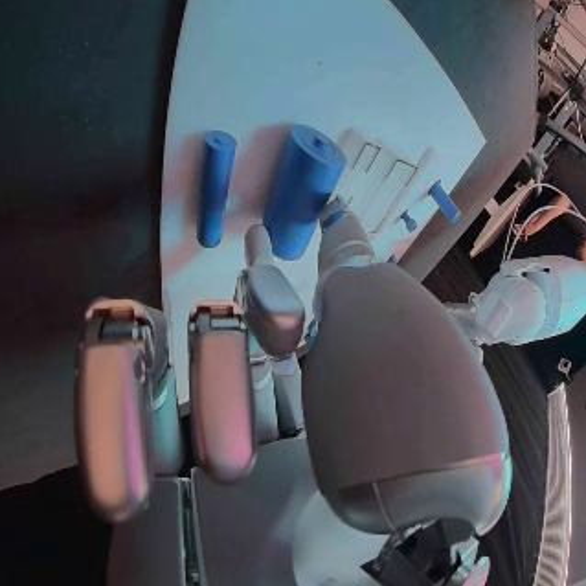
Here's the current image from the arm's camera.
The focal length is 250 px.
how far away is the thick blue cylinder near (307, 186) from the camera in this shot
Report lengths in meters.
0.118 meters
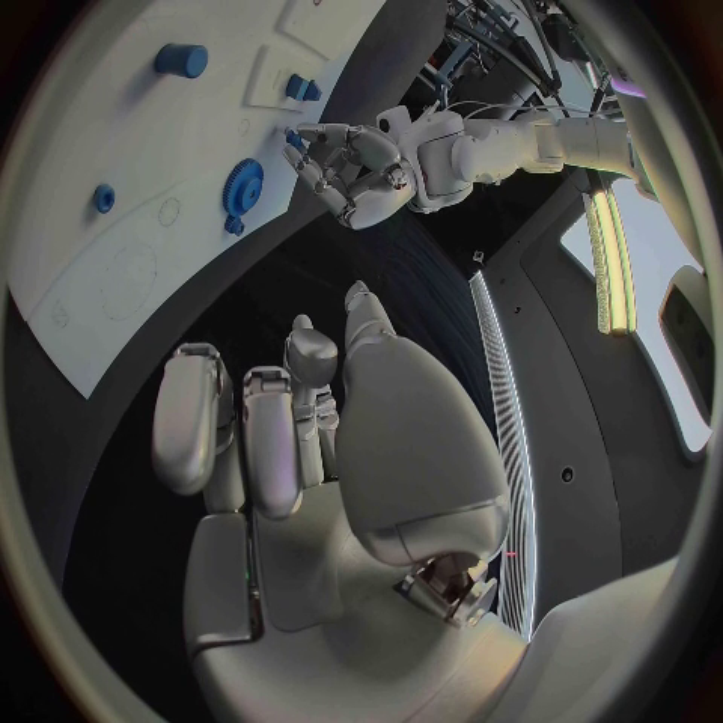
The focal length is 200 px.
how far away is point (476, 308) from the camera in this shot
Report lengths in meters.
2.572 meters
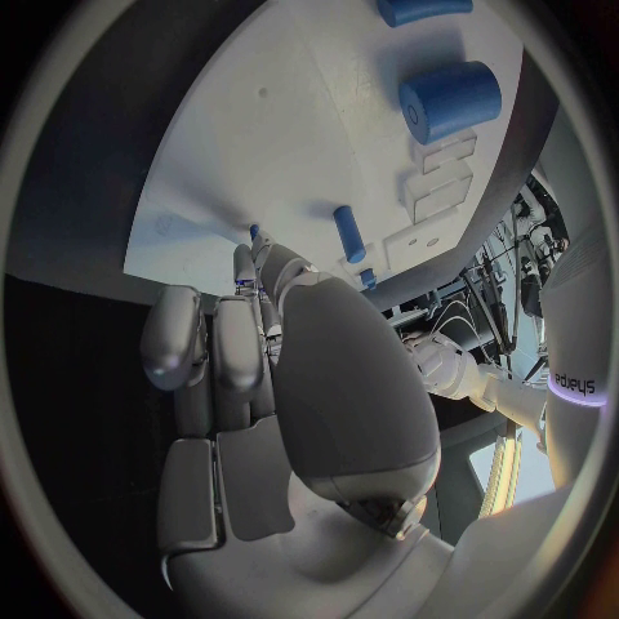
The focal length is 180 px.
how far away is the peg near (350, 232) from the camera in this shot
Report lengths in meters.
0.127 meters
